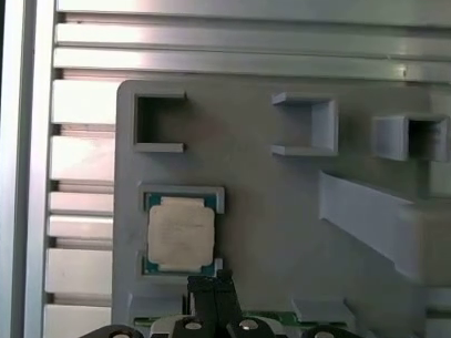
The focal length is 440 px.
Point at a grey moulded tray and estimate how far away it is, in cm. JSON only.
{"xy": [318, 165], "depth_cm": 30.4}
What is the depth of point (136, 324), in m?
0.28
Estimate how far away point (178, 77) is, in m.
0.31
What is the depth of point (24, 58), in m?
0.32
